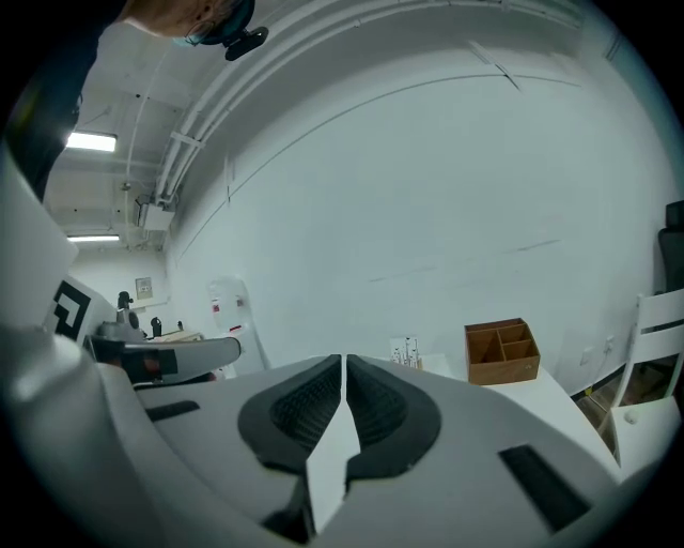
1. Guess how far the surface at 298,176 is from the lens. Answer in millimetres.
Roughly 949 mm.
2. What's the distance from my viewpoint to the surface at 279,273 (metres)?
Roughly 1.077 m.
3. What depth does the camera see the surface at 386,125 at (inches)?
Roughly 26.9 in.
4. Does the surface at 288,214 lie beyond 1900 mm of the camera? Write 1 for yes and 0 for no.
0
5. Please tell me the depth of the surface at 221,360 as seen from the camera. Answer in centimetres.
Roughly 11.4 cm.
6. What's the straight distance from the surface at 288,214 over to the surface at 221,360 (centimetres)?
Roughly 104.1 cm.
